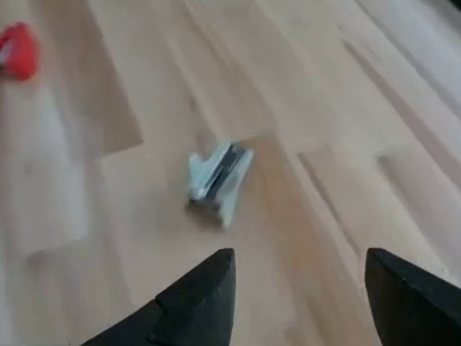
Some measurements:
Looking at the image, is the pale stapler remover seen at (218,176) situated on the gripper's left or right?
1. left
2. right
1. left

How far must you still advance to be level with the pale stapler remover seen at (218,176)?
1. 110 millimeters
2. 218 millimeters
1. 110 millimeters

